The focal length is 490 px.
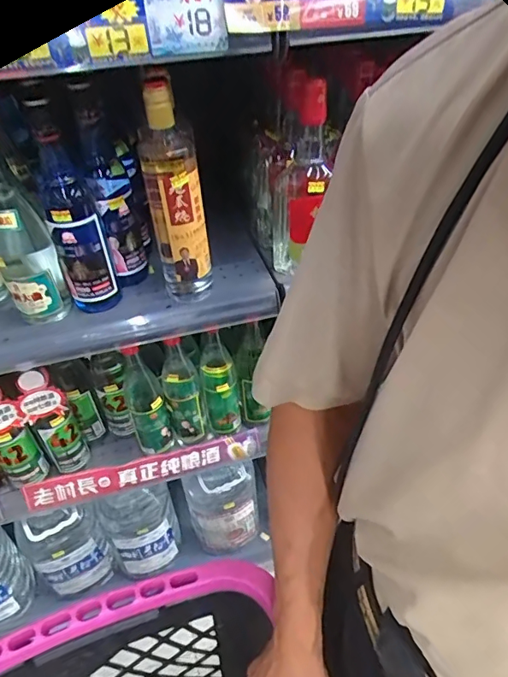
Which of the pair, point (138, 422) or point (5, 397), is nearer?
point (5, 397)

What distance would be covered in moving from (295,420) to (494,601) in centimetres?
18.6

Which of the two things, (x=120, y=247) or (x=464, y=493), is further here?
(x=120, y=247)

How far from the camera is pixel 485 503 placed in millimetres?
225

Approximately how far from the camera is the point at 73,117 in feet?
1.819

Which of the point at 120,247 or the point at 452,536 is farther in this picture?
the point at 120,247

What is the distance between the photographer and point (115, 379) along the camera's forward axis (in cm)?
89.8

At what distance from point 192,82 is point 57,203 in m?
0.221

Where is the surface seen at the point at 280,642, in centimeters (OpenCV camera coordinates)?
(2.1, 25.0, 40.1)

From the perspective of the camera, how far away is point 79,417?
85.8 cm

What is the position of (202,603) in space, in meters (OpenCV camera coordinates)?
(-0.056, 0.286, 0.527)

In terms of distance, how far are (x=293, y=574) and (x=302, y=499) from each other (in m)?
0.061

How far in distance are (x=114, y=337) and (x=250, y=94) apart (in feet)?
1.373

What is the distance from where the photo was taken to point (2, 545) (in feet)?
3.329

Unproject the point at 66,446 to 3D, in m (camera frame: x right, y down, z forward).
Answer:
(-0.314, 0.181, 0.816)

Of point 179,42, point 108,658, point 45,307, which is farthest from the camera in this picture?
point 45,307

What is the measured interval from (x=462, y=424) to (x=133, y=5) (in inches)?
17.50

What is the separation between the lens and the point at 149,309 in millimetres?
667

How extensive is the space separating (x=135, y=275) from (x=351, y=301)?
1.588 ft

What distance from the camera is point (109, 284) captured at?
65.8cm

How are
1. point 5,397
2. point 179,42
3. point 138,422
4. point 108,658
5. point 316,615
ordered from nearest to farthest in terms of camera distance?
point 316,615 < point 179,42 < point 108,658 < point 5,397 < point 138,422

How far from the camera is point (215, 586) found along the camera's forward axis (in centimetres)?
50.7

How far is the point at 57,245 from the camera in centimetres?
59.6
